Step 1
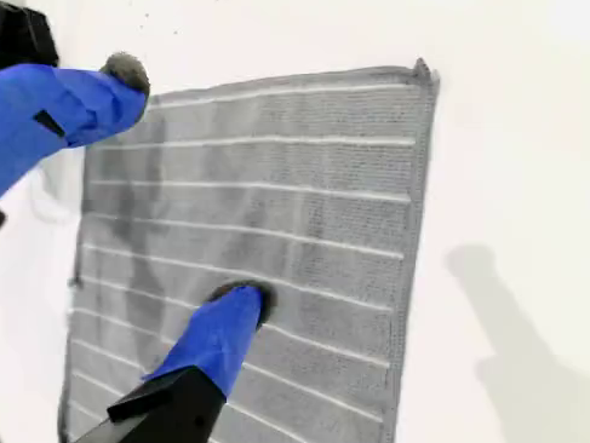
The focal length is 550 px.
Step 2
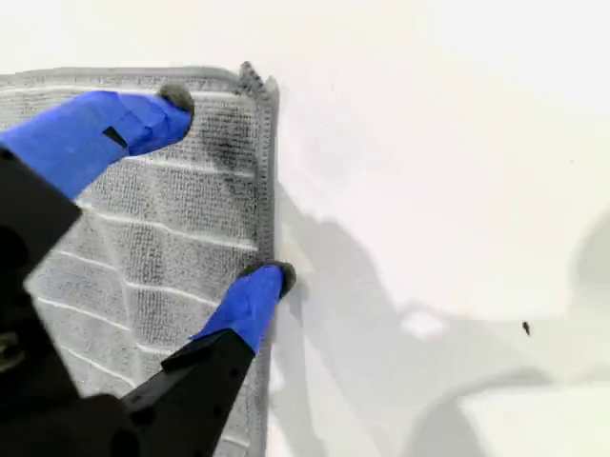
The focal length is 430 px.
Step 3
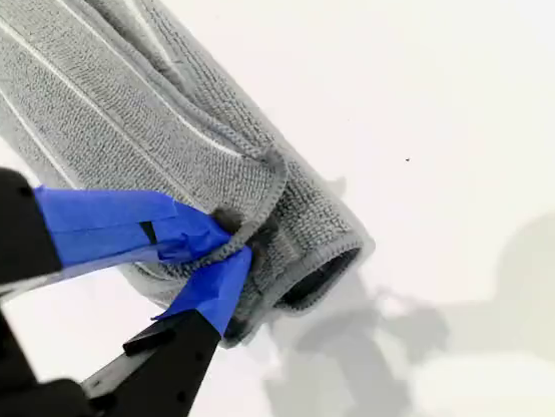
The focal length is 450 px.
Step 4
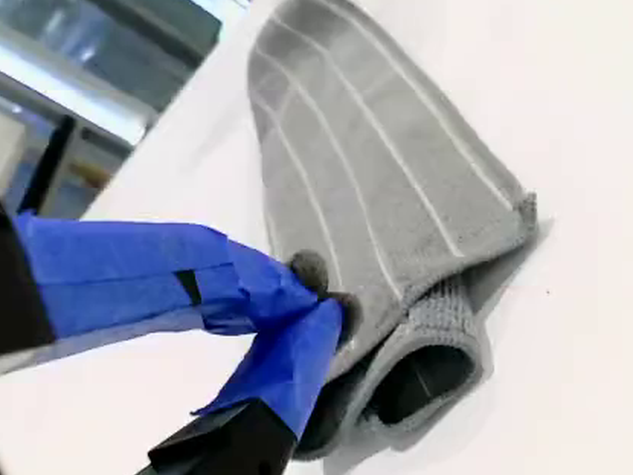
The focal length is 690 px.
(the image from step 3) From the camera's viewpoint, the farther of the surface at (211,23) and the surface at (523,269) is the surface at (211,23).
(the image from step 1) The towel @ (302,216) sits 11 in from the camera.
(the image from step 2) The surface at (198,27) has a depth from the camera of 5 in.
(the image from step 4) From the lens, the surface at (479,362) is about 8 in away.
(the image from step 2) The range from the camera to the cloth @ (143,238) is 7 in.
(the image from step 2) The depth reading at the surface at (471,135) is 4 in.
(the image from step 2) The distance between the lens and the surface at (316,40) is 5 in.
